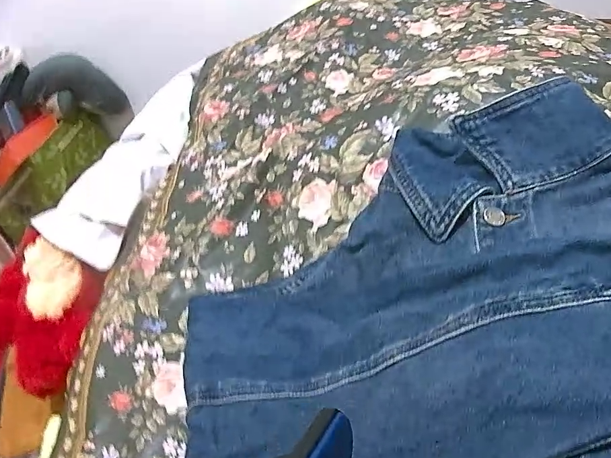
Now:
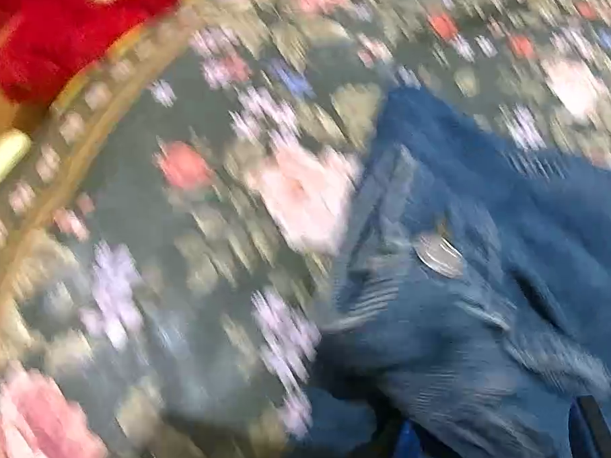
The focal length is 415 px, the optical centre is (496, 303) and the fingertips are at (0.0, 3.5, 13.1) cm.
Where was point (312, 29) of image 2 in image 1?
[156, 284]
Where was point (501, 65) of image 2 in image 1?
[266, 223]
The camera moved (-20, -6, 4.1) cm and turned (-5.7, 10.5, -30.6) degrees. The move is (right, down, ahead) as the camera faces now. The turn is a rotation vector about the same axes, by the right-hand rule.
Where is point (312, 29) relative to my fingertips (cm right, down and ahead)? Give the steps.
In image 1: (156, 284)
Lens distortion: too large to triangulate
Depth by eye ~ 18.0 cm
Right of the camera ~ -10.5 cm
Down from the camera ~ -15.5 cm
From the fingertips = (right, down, depth) - fingertips = (-10.5, -15.5, 18.0) - (0.0, 3.5, 13.1) = (-10.5, -19.0, 4.9) cm
Would the fingertips close on that exact spot? no
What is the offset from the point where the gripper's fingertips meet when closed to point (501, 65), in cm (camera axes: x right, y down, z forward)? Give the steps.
In image 1: (266, 223)
Lens distortion: too large to triangulate
Depth by eye ~ 25.0 cm
Right of the camera ~ 0.3 cm
Down from the camera ~ -16.3 cm
From the fingertips = (right, down, depth) - fingertips = (0.3, -16.3, 25.0) - (0.0, 3.5, 13.1) = (0.3, -19.8, 11.9) cm
Would the fingertips close on that exact spot? no
